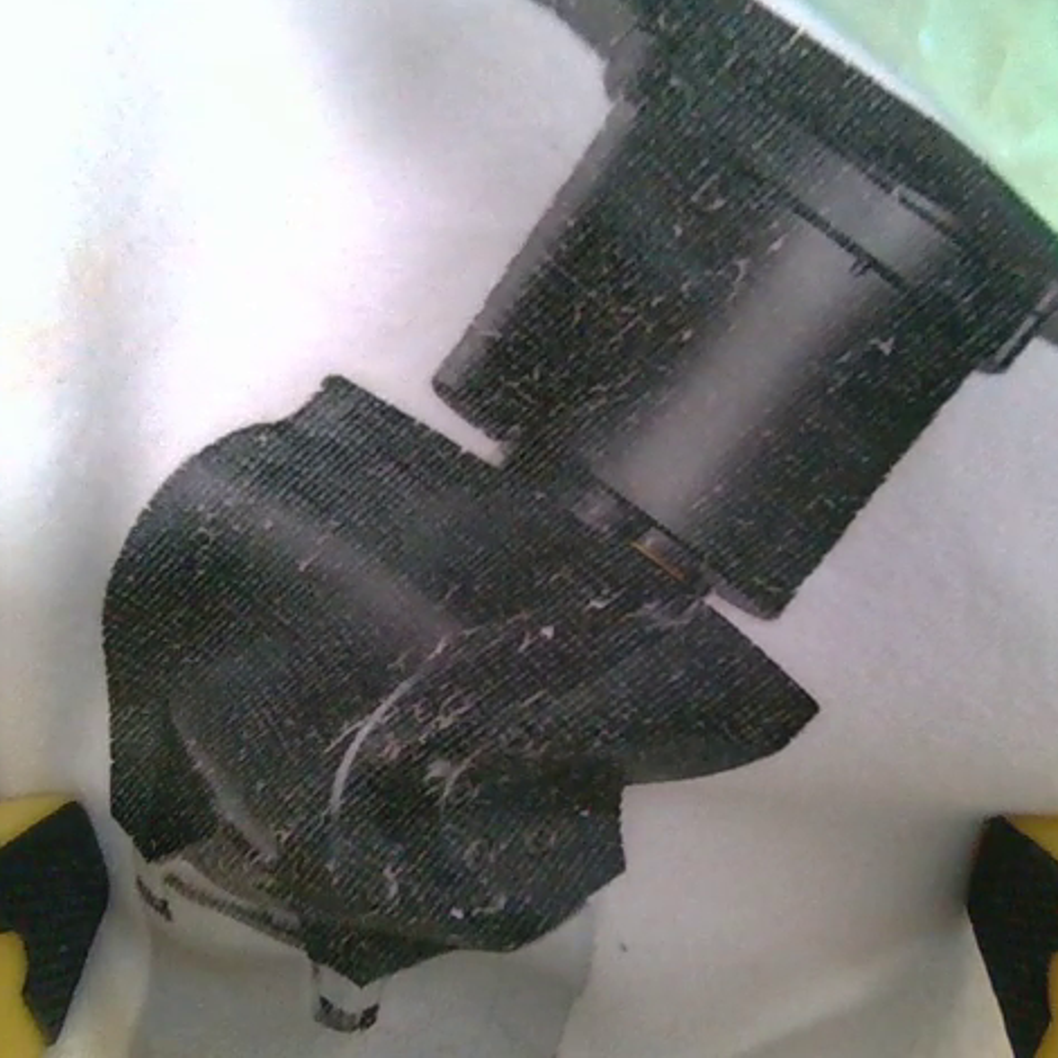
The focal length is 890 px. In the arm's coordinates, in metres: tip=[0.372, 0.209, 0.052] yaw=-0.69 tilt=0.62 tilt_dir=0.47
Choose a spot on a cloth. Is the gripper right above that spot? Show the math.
Cloth: at (129, 208)
Going straight down, the gripper lands at: (530, 848)
Error right in the picture ≈ -0.043 m
Error up in the picture ≈ 0.067 m
Picture right, in the arm's axes = (cos(yaw), sin(yaw)) = (cos(-0.69), sin(-0.69)) = (0.771, -0.637)
Picture up, in the arm's axes = (-sin(yaw), cos(yaw)) = (0.637, 0.771)
Move = error right × picture right + error up × picture up = -0.043 × (0.771, -0.637) + 0.067 × (0.637, 0.771) = (0.010, 0.079) m
Target = tip + move = (0.372, 0.209) + (0.010, 0.079) = (0.382, 0.288) m
Length of the move = √(0.010² + 0.079²) = 0.080 m
Lined up (within 0.02 m)? 0.080 ≥ 0.02, so no
